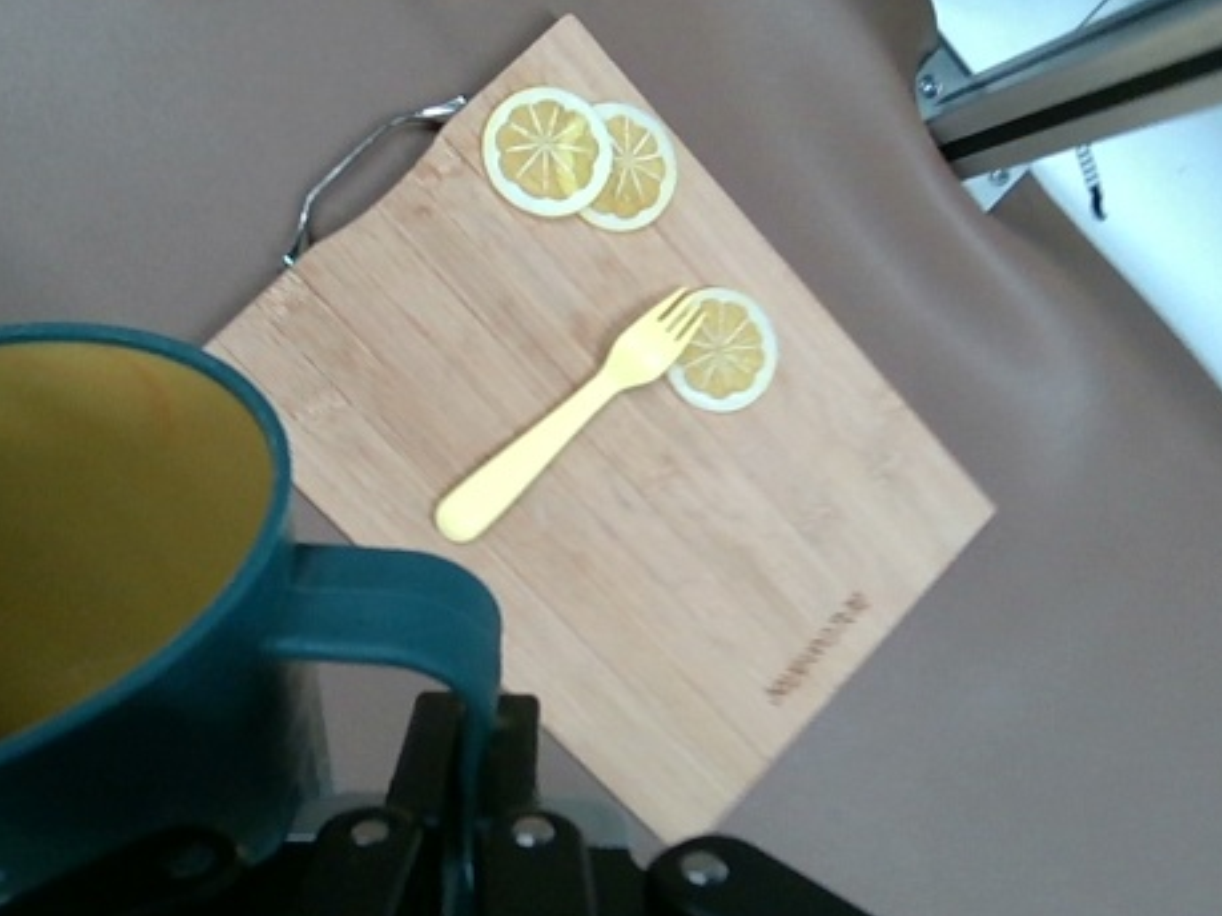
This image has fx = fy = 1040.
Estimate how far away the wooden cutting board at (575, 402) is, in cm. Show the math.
Real span: about 32.3 cm
Edge pixels: (386, 197), (838, 686)
Apparent span = sqrt((838 - 386)^2 + (686 - 197)^2) = 666 px
Depth = focal length * real span / apparent span = 1040 * 32.3 / 666 = 50.4 cm
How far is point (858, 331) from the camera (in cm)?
51.6
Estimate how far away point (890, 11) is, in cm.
51.5
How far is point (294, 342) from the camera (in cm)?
44.9
